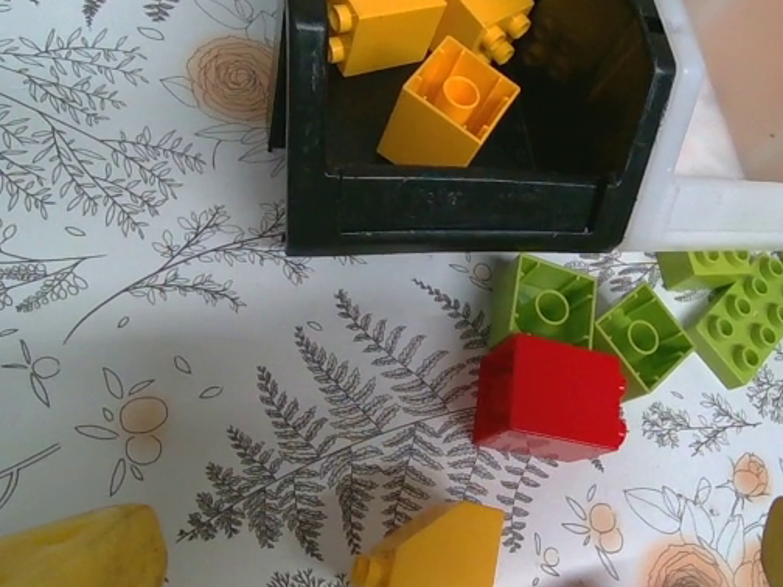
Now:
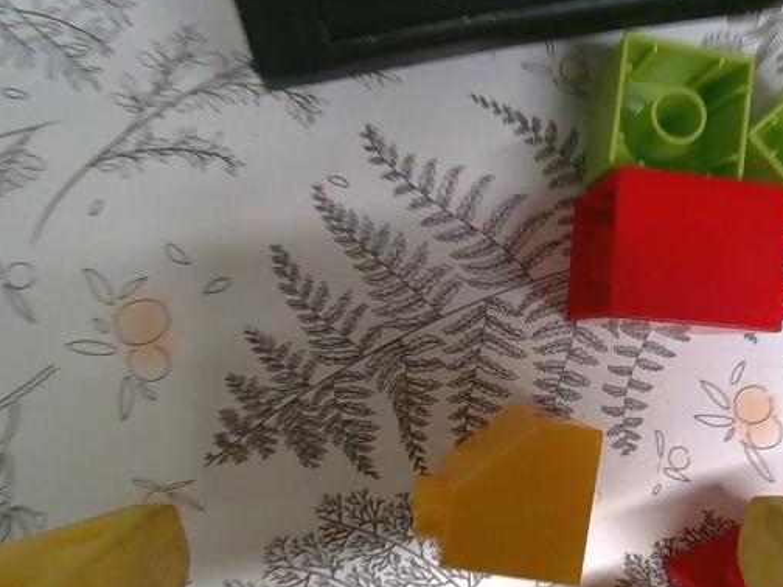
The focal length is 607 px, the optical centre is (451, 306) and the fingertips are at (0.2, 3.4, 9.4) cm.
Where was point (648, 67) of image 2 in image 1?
[533, 275]
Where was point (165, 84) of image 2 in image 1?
[194, 241]
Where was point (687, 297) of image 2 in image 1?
[559, 421]
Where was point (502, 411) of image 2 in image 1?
[422, 509]
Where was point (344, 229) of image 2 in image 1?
[315, 360]
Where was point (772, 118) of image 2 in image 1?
[608, 316]
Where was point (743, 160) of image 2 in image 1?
[591, 339]
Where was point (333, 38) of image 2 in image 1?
[343, 230]
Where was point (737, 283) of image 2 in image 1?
[590, 415]
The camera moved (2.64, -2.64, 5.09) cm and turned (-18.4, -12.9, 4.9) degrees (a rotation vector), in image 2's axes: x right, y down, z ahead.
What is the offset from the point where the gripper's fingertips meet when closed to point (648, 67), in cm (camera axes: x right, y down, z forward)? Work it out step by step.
In image 1: (533, 275)
Lens distortion: small
Without the rotation = (533, 275) rotated by (18.4, 12.9, -4.9) degrees = (680, 45)
Parallax in x = 680 − 648 = 32 px
Pixels from centre = 680 − 451 = 229 px
Depth = (focal length × move right − pixels from centre × move ahead) / parallax = (607 × 2.64 − 229 × 5.09) / 32 = (1602.48 − 1165.61) / 32 = 436.87 / 32 = 13.7 cm
Right of the camera = (x − centre x) × depth / focal length = (648 − 451) × 13.7 / 607 = 4.4 cm
Down from the camera = (y − centre y) × depth / focal length = (67 − 306) × 13.7 / 607 = -5.4 cm
From the fingertips = (right, down, depth) − fingertips = (4.4, -5.4, 13.7) − (0.2, 3.4, 9.4) = (4.2, -8.8, 4.3) cm
Between the fingers? no
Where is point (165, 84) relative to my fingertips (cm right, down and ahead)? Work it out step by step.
In image 1: (194, 241)
Lens distortion: small
Without the rotation = (194, 241) rotated by (18.4, 12.9, -4.9) degrees = (317, 59)
Parallax in x = 317 − 165 = 152 px
Pixels from centre = 317 − 451 = -134 px
Depth = (focal length × move right − pixels from centre × move ahead) / parallax = (607 × 2.64 − (-134) × 5.09) / 152 = (1602.48 − (-682.06)) / 152 = 2284.54 / 152 = 15.0 cm
Right of the camera = (x − centre x) × depth / focal length = (165 − 451) × 15.0 / 607 = -7.1 cm
Down from the camera = (y − centre y) × depth / focal length = (84 − 306) × 15.0 / 607 = -5.5 cm
From the fingertips = (right, down, depth) − fingertips = (-7.1, -5.5, 15.0) − (0.2, 3.4, 9.4) = (-7.3, -8.9, 5.6) cm
Between the fingers? no
